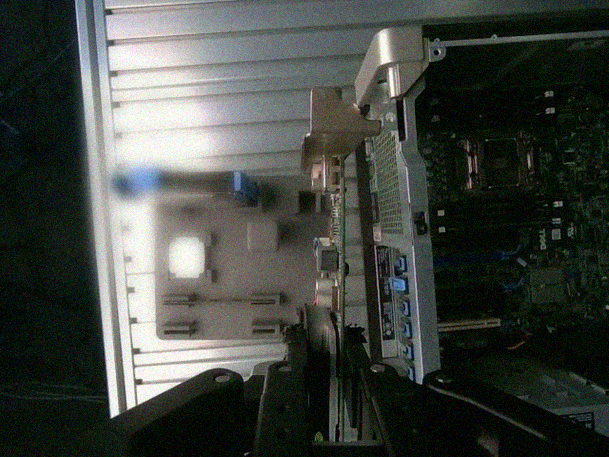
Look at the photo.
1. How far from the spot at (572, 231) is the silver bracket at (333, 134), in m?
0.478
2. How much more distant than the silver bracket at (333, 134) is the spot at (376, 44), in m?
0.196
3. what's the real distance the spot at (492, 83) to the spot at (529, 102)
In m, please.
0.060
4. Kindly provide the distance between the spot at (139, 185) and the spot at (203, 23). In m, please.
0.282
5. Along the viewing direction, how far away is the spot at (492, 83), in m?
0.448
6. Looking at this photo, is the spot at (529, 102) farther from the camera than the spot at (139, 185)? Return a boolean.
true
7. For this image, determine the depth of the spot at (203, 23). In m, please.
0.482
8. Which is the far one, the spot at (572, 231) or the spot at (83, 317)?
spot at (83, 317)
